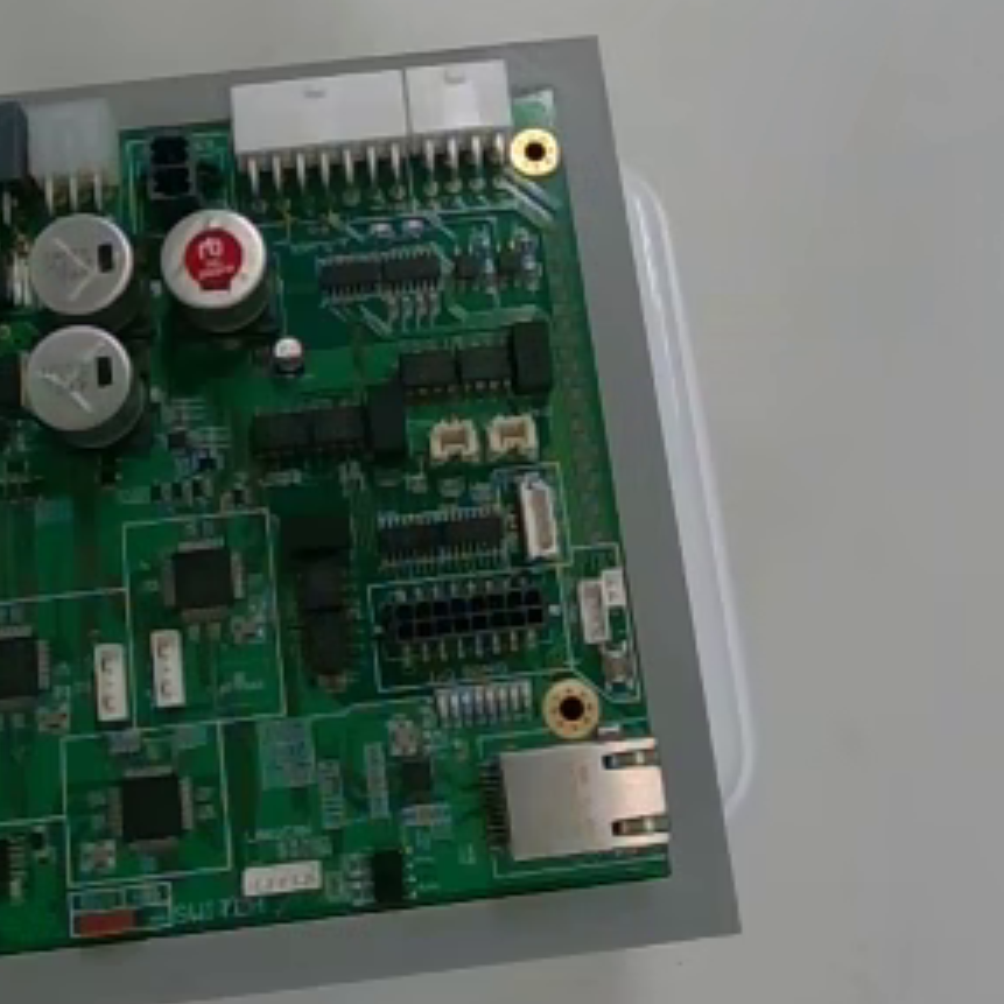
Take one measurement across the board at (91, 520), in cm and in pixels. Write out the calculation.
Physical size ≈ 13.1 cm
Edge pixels: (52, 177), (138, 935)
Apparent size = √((138 − 52)² + (935 − 177)²) = 763 px
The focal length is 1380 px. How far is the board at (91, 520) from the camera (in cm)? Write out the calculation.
Distance = focal length × physical size ÷ apparent size = 1380 × 13.1 ÷ 763 = 23.7 cm
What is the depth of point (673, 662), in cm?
23.1
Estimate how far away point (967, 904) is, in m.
0.345
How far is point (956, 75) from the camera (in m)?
0.414
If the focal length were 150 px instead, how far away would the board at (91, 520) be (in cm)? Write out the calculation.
Distance = focal length × physical size ÷ apparent size = 150 × 13.1 ÷ 763 = 2.6 cm
